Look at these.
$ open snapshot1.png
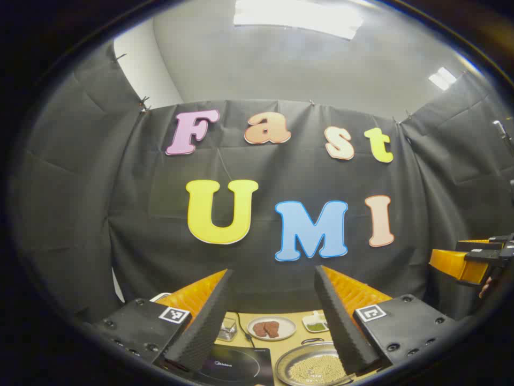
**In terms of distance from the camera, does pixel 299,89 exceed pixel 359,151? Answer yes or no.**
yes

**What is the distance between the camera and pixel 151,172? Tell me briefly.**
Somewhere near 89.4 centimeters.

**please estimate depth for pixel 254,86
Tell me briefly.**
235.5 centimeters from the camera.

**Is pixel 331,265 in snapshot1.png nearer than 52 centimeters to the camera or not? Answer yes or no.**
no

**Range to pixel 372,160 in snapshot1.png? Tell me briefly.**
95.6 centimeters, roughly.

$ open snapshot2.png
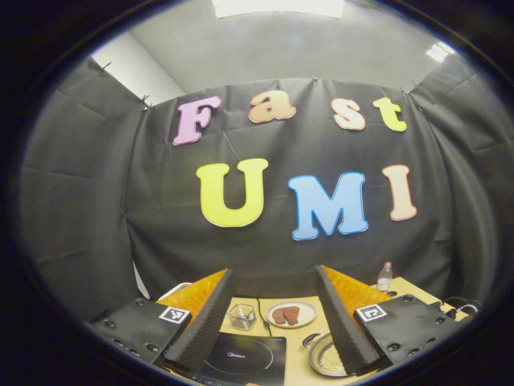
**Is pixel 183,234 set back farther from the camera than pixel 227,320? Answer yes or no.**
yes

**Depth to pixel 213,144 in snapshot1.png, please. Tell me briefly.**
Looks like 96.2 centimeters.

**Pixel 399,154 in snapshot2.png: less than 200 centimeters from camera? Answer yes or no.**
yes

